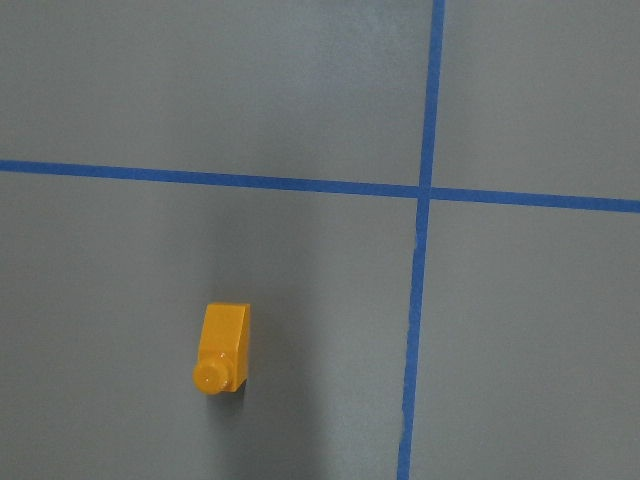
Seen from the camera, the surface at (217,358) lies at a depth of 34 centimetres.
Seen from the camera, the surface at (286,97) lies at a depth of 39 centimetres.
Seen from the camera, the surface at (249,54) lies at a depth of 39 centimetres.
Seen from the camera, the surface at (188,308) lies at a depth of 39 centimetres.
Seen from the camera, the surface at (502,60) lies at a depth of 38 centimetres.
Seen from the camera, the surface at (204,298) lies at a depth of 39 centimetres.
